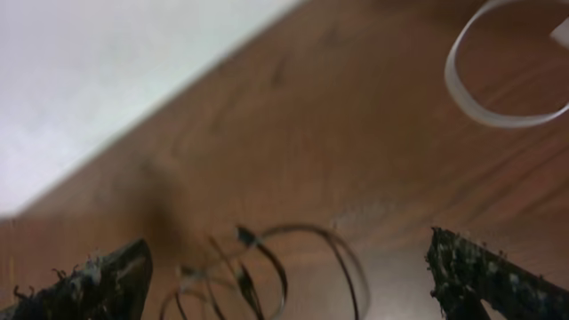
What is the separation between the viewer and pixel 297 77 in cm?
40.6

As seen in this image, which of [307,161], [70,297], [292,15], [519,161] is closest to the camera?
[70,297]

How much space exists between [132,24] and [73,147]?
15.27 inches

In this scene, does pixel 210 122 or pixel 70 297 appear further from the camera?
pixel 210 122

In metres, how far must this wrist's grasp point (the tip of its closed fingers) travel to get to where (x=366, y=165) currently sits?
0.27

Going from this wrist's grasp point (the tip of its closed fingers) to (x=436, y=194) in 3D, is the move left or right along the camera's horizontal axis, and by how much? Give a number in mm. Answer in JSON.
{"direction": "right", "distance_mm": 164}

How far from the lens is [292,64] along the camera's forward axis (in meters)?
0.41

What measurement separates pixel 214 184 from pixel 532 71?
1.382 ft

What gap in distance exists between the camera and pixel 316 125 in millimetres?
385

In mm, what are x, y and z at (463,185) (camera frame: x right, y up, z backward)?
(186, -27, -293)

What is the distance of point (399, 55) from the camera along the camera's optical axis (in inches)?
13.23

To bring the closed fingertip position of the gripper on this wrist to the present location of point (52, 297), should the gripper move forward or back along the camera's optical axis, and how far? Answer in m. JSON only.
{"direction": "back", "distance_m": 0.034}

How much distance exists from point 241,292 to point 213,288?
5.7 cm

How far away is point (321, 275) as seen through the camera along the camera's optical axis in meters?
0.36

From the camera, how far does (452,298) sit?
0.09 metres

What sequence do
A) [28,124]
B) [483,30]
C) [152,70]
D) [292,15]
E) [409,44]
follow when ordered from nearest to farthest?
[483,30] < [409,44] < [292,15] < [152,70] < [28,124]

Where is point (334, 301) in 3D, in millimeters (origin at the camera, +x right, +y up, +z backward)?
(65, -176, -353)

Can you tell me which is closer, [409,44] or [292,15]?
[409,44]

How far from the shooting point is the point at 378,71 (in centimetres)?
34.8

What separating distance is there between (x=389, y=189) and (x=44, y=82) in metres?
0.51

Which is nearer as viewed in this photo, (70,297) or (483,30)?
(70,297)

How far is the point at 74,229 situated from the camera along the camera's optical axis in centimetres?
71.2

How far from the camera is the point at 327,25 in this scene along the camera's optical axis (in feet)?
1.27

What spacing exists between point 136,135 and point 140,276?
576 millimetres

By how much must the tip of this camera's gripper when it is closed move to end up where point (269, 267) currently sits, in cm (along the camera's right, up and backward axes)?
(-1.7, -11.8, -31.1)

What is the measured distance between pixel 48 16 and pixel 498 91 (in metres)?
0.50

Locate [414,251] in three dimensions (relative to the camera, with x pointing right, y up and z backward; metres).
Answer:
(0.144, -0.100, -0.311)
